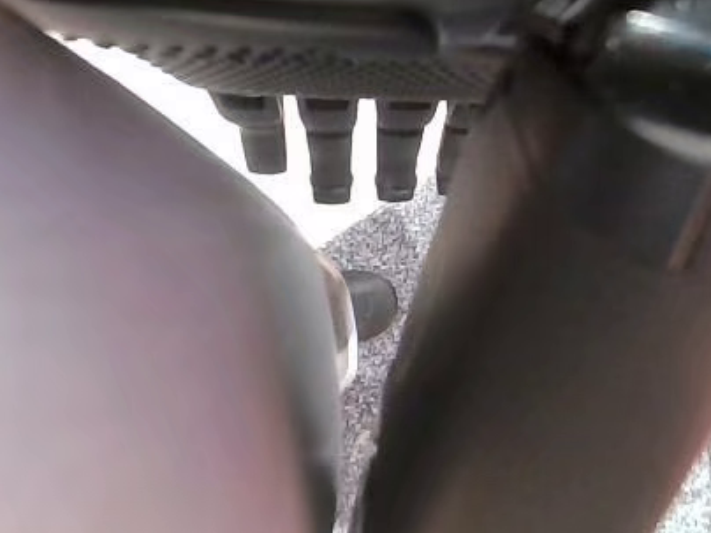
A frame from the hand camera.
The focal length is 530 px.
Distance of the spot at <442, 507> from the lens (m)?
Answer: 0.062
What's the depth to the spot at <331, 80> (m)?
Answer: 0.074
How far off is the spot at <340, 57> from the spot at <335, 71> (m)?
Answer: 0.005
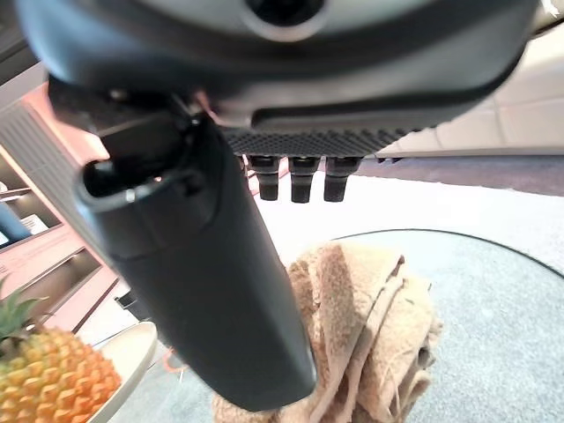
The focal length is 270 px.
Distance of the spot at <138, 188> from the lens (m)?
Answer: 0.051
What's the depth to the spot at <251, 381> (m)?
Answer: 0.080
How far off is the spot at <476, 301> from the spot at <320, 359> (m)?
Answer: 0.154
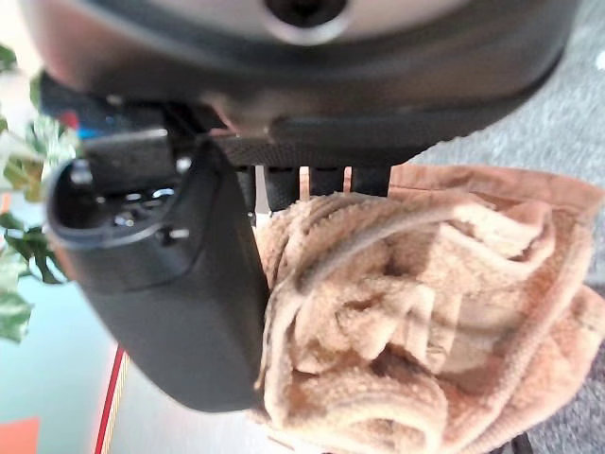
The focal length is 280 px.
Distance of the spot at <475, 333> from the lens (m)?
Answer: 0.085
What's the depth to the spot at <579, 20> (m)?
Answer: 0.371
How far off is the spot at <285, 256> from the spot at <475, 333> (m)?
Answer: 0.060
